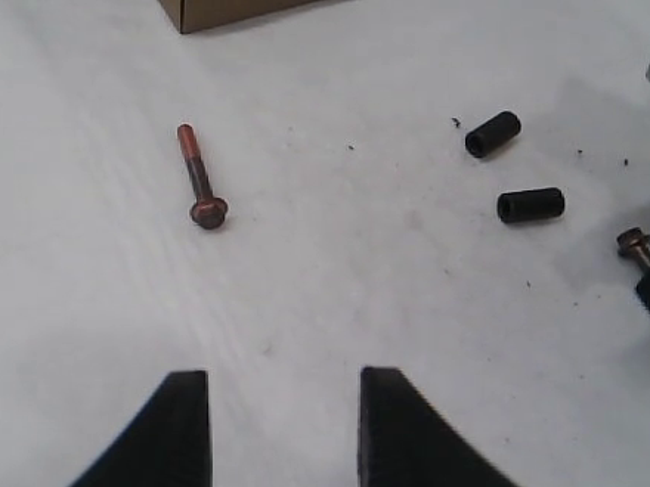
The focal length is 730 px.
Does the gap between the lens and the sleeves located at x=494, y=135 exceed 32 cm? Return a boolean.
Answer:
true
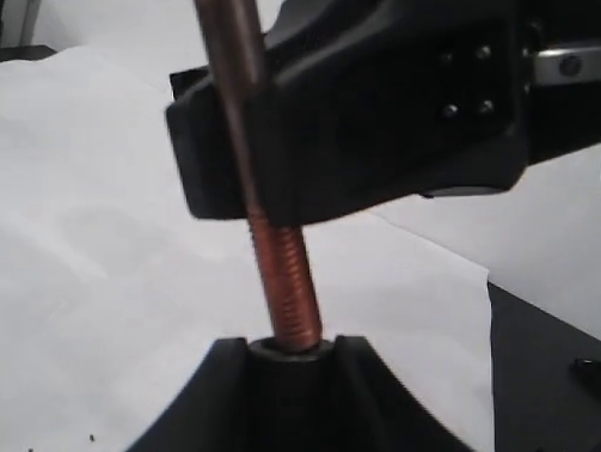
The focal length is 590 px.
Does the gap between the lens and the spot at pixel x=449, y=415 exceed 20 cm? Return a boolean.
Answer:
true
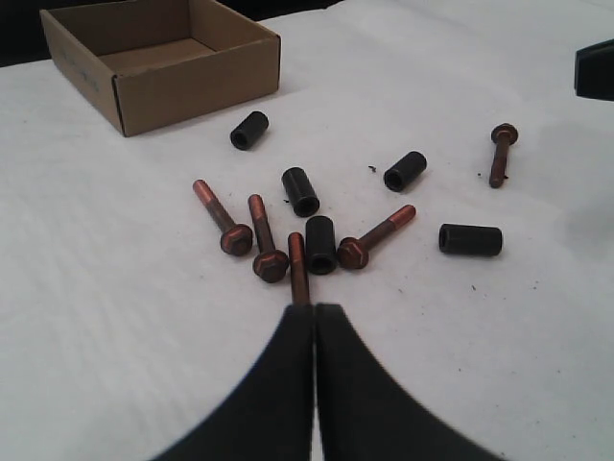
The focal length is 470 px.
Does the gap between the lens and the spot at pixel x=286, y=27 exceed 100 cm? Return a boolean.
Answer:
false
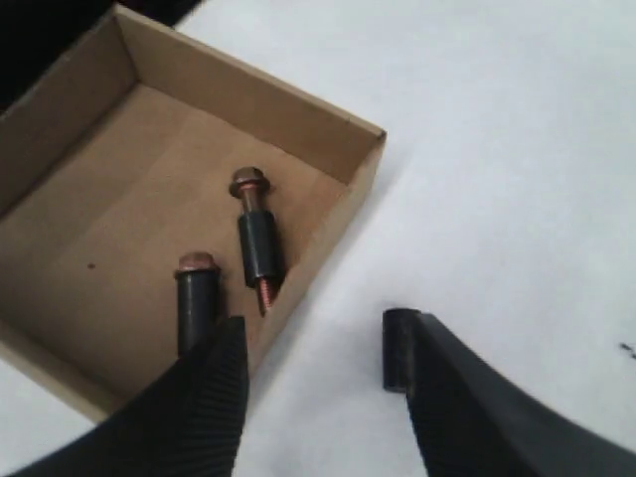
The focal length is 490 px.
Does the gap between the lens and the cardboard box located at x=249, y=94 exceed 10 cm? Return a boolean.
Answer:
true
